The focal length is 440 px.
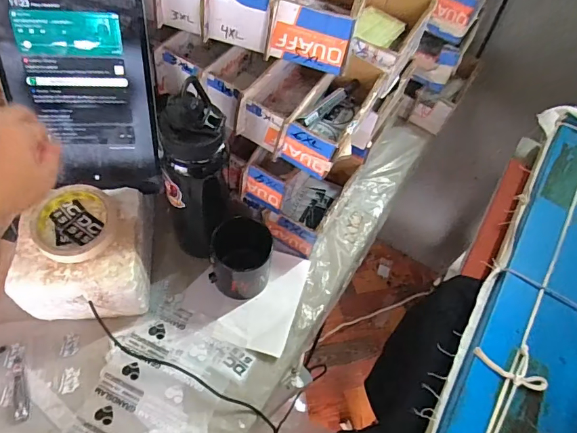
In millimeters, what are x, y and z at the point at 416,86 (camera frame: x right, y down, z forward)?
(229, -232, 790)

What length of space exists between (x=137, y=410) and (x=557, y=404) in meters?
0.46

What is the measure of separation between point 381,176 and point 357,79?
217 millimetres

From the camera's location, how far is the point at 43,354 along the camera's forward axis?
55.9cm

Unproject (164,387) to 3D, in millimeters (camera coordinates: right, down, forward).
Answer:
(-154, 213, 548)

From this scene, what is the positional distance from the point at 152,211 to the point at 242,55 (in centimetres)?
26.6

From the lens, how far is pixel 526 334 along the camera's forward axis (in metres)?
0.45

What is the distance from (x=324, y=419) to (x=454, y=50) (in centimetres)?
99.1

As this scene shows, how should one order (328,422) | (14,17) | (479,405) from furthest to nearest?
(328,422) → (14,17) → (479,405)

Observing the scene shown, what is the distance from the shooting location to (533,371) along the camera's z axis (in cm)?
42.9

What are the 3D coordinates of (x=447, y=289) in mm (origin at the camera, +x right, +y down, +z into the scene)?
(192, 89, 534)

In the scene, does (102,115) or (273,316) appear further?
(273,316)

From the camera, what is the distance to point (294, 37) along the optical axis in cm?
50.0

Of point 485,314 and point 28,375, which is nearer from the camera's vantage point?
point 485,314

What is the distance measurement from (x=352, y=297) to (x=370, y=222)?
28.76 inches

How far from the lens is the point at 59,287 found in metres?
0.50

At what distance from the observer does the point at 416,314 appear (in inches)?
21.12

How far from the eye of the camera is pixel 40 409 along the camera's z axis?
526 millimetres

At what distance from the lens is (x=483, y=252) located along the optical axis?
1.820 feet

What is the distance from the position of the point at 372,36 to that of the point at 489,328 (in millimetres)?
446

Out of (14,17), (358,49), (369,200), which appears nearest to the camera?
(14,17)

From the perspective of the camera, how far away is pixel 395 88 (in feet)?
2.17

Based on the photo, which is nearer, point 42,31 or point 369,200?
point 42,31
